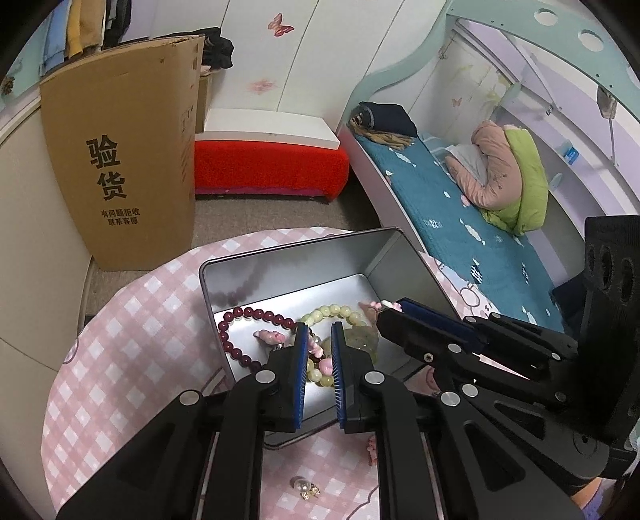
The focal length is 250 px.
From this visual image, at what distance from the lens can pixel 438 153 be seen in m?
1.339

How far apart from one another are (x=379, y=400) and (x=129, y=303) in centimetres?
18.4

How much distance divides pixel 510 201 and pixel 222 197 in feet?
5.084

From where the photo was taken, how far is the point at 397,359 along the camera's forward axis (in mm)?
190

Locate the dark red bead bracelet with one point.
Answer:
(239, 320)

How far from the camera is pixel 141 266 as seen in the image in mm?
816

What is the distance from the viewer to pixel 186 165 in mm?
681

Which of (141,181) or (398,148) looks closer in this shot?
(141,181)

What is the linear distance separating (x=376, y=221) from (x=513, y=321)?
1.396 meters

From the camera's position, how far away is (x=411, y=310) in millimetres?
137

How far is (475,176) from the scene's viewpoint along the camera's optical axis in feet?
3.761

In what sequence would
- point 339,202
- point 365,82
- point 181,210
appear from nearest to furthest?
1. point 181,210
2. point 365,82
3. point 339,202

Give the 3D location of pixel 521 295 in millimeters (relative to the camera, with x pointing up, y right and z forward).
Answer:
(-126, 920, 858)

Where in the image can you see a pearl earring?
(302,485)

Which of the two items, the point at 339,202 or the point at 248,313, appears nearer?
the point at 248,313

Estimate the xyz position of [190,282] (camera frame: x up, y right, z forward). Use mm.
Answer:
(-11, -103, 175)

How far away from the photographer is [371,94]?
1.141 m

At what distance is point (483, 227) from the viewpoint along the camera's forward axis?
1.070 m

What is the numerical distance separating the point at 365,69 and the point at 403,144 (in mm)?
489
